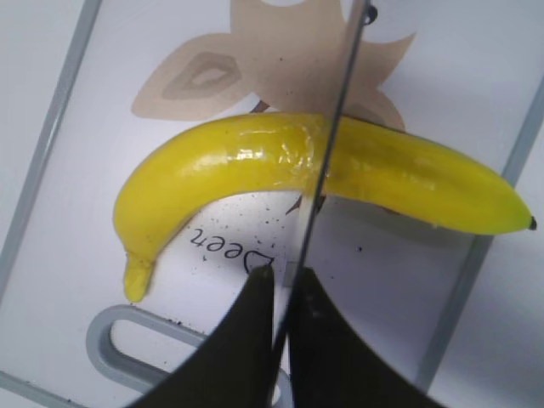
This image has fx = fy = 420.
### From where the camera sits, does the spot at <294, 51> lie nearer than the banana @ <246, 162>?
No.

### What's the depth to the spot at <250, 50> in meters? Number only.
0.195

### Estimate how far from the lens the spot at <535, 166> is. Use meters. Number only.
0.199

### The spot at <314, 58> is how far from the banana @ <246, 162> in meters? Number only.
0.064

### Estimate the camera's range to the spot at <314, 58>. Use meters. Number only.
0.194

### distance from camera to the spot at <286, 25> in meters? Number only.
0.193

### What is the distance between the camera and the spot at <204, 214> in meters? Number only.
0.201

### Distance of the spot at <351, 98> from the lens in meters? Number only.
0.194

